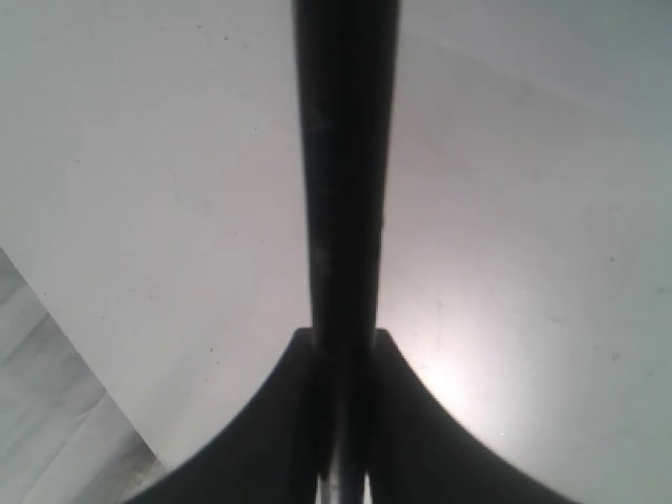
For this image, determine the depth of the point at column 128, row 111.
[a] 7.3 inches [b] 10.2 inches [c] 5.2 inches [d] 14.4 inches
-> a
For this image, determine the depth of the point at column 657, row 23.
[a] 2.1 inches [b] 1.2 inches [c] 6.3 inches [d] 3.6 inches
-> d
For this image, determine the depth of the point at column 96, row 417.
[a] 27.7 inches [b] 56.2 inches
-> a
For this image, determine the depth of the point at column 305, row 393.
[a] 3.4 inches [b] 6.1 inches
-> a
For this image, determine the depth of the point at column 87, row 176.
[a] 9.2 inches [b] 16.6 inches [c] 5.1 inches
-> a
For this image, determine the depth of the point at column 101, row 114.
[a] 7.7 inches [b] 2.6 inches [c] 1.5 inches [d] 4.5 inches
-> a
